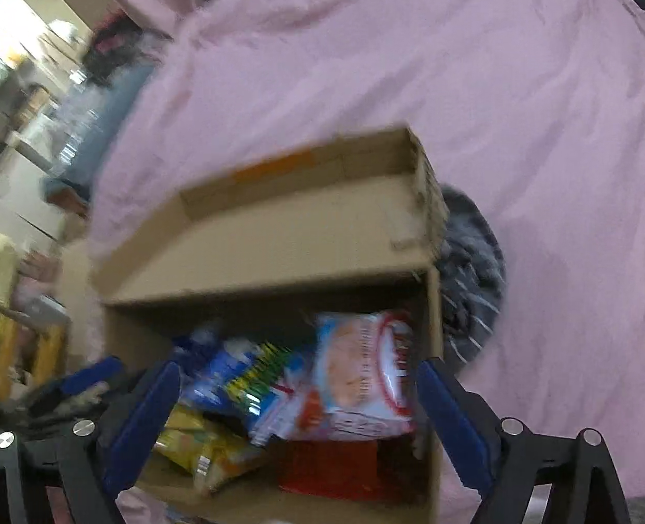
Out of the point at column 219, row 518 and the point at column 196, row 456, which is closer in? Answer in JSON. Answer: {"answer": "point at column 219, row 518"}
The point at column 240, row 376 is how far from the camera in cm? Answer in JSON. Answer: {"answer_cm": 22.1}
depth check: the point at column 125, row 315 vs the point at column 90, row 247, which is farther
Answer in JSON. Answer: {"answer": "point at column 90, row 247"}
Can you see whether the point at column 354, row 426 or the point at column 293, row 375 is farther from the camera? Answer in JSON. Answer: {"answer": "point at column 293, row 375"}
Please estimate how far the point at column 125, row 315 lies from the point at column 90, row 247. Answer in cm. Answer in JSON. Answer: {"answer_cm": 24.8}
